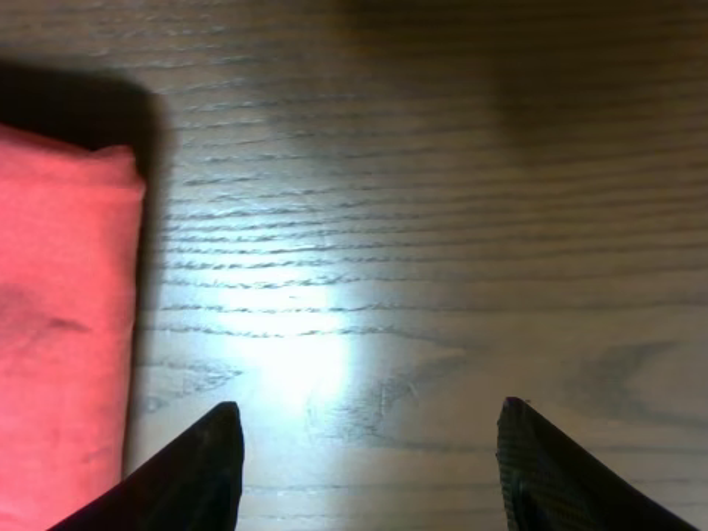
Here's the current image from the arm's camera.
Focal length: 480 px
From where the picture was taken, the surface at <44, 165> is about 140 millimeters away.
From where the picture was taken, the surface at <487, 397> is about 186 millimeters away.
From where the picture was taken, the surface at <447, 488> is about 208 millimeters away.
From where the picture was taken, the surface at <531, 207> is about 153 millimeters away.
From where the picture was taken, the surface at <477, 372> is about 181 millimeters away.
